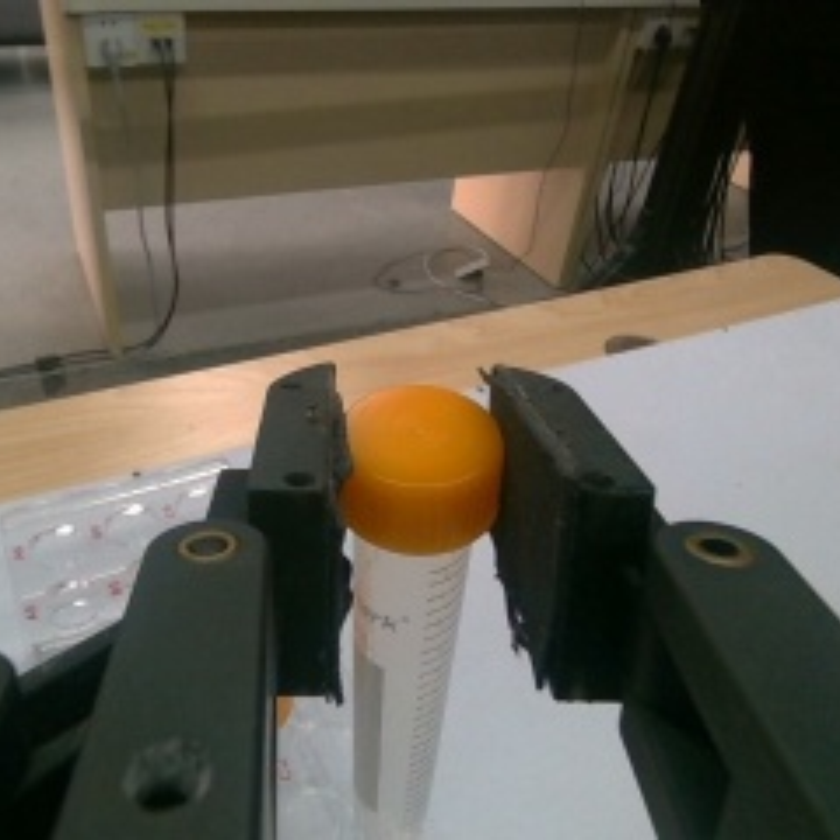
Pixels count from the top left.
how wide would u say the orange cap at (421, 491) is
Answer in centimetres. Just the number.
1.7
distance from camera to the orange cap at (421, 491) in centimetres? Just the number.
8.8
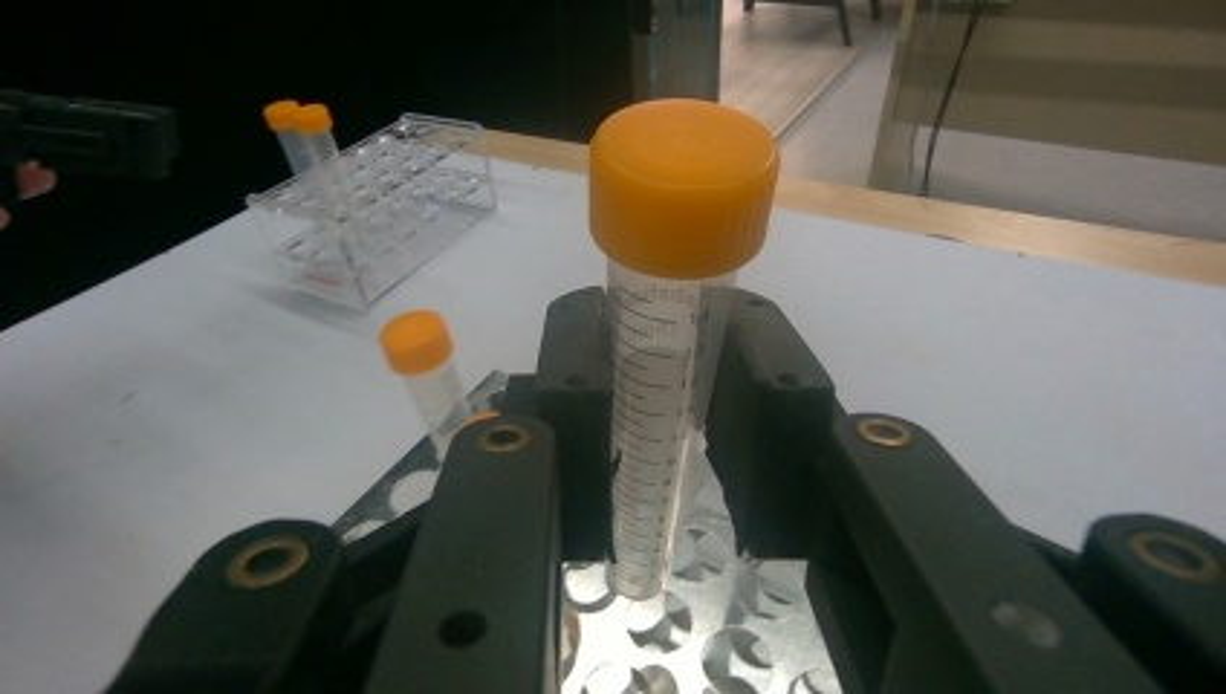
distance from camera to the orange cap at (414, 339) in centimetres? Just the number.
19.3
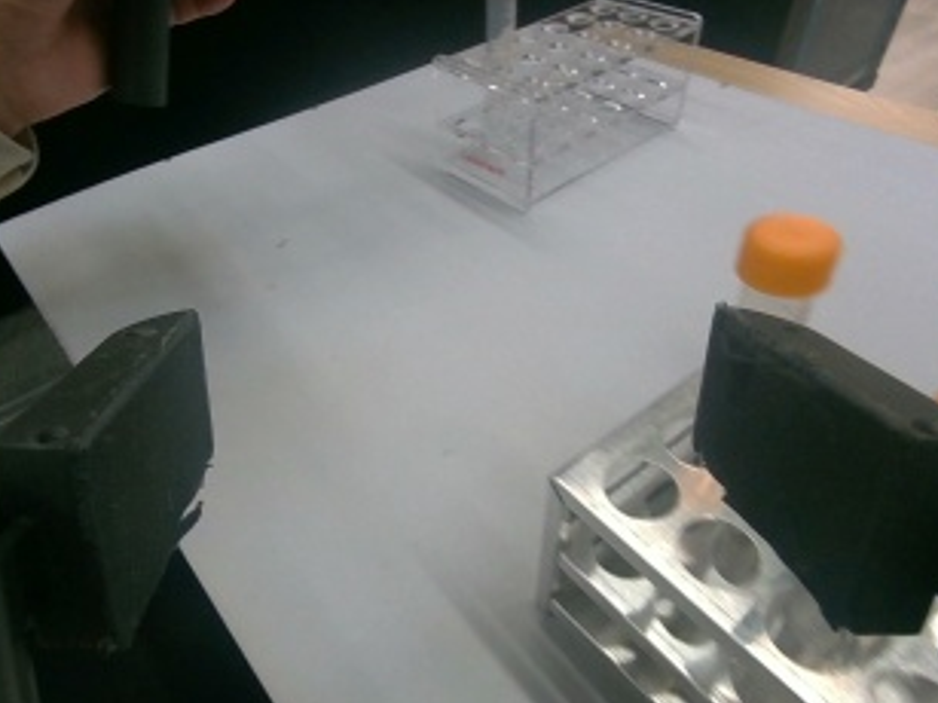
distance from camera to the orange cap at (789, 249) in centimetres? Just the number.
15.1
